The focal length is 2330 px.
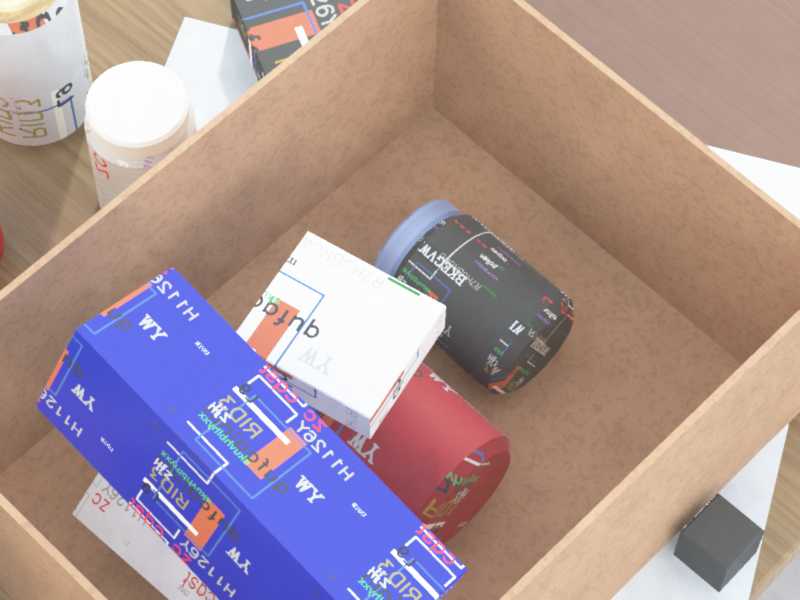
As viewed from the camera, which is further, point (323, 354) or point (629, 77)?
point (629, 77)

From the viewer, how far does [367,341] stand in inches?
47.64

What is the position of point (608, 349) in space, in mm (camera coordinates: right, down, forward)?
(122, 29, 1364)

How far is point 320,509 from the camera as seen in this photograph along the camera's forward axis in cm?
110.1

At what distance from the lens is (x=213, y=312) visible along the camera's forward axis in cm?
114.4

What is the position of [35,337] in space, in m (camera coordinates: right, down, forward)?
(-0.195, 0.020, 1.241)

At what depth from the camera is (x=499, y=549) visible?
4.273ft

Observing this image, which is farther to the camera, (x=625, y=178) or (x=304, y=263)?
(x=625, y=178)

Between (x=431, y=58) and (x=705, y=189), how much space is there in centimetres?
21.6

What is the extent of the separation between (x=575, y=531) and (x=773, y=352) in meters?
0.149

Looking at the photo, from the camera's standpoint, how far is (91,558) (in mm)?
1297

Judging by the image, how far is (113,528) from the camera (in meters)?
1.239

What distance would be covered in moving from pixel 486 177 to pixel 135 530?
33.3 centimetres

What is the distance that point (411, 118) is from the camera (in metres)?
1.429

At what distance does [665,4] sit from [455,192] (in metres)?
0.496

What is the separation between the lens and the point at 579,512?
4.310ft

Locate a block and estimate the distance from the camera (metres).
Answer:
(718, 542), 1.273 metres

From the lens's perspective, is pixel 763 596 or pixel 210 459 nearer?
pixel 210 459
